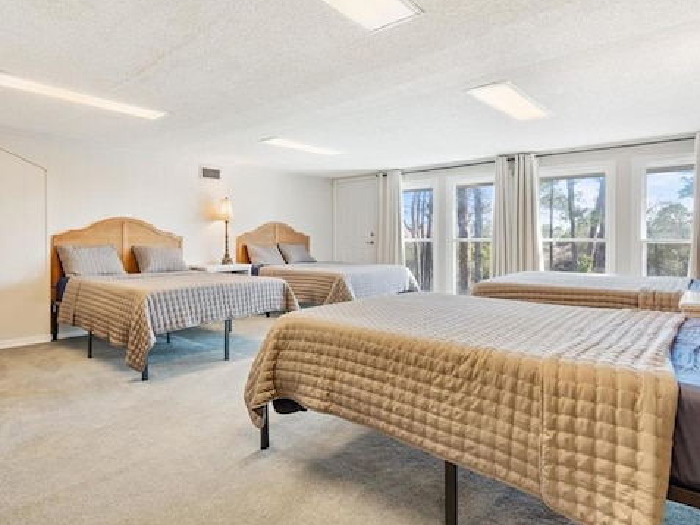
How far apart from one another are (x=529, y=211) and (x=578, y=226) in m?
0.62

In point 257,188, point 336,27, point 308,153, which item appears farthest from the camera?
point 257,188

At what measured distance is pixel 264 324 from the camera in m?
5.28

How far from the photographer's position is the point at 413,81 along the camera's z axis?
293 cm

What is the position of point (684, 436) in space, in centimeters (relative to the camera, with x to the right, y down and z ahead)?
(87, 45, 120)

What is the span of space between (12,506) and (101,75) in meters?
2.40

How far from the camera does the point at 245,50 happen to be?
2380 millimetres

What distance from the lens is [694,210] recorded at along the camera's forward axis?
4.56 m

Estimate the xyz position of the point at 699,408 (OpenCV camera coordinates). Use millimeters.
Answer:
(888, 370, 1178)

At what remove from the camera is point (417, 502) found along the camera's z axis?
5.98ft

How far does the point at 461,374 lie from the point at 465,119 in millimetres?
3011

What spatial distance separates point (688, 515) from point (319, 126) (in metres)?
3.65

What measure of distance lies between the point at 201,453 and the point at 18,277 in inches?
132

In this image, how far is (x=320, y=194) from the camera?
7.66 metres

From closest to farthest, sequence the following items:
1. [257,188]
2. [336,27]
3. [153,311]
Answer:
[336,27] → [153,311] → [257,188]

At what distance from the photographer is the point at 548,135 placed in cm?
463

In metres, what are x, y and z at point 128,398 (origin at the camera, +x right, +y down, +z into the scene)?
(-1.48, 0.90, 2.88)

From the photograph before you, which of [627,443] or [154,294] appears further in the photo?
[154,294]

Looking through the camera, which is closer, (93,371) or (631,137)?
(93,371)

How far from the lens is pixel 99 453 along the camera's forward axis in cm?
214

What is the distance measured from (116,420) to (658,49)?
12.3 ft

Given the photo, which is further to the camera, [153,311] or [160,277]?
[160,277]

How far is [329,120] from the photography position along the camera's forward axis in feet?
13.0
